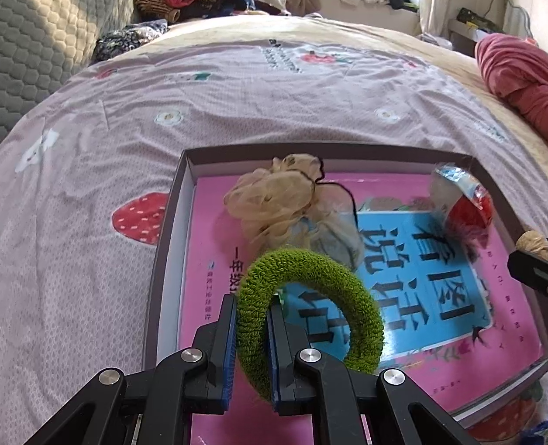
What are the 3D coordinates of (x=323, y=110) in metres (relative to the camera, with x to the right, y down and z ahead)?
(0.062, -0.137, 0.306)

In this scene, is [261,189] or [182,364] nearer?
[182,364]

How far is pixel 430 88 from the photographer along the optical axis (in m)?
0.412

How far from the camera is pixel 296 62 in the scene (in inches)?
17.39

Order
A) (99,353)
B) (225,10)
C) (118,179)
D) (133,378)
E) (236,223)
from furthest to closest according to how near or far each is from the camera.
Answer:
1. (225,10)
2. (118,179)
3. (236,223)
4. (99,353)
5. (133,378)

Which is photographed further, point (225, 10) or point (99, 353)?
point (225, 10)

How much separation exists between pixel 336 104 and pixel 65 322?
36.4 cm

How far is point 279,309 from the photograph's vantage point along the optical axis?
0.354ft

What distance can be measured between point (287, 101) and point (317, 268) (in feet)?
0.862

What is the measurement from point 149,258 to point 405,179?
0.780ft

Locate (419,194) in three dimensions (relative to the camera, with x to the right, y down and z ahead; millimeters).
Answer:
(138, -27, 229)

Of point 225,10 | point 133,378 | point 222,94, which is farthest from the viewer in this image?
point 225,10

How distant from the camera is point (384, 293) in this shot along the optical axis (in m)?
0.167

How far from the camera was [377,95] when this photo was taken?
0.348 metres

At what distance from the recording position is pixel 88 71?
1.513ft

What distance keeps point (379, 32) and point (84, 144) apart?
1.266 meters

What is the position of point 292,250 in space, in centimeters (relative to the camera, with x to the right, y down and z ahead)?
(0.9, 1.3, 12.5)

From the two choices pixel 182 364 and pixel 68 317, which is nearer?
pixel 182 364

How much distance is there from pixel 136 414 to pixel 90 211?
0.202m

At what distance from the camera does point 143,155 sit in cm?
24.9

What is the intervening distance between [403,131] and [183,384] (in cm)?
33.2

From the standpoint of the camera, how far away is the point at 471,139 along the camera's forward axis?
0.307 meters

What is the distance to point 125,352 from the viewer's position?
135 mm
